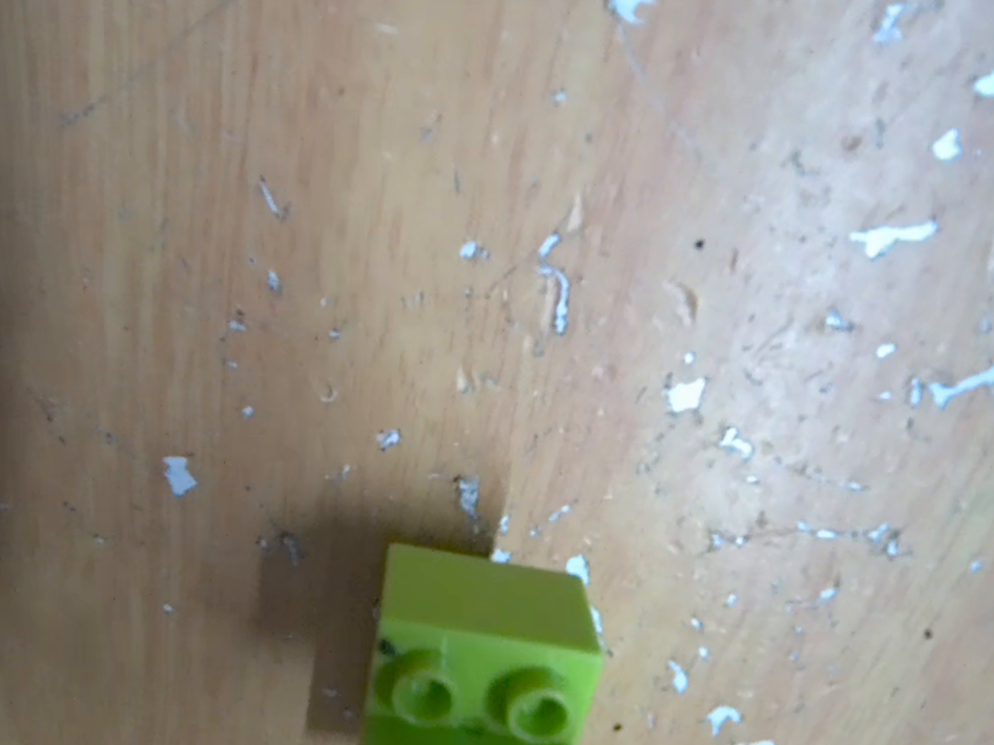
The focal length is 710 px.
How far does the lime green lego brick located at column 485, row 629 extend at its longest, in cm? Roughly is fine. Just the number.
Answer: 3
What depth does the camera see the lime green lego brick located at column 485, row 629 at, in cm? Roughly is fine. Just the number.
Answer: 9
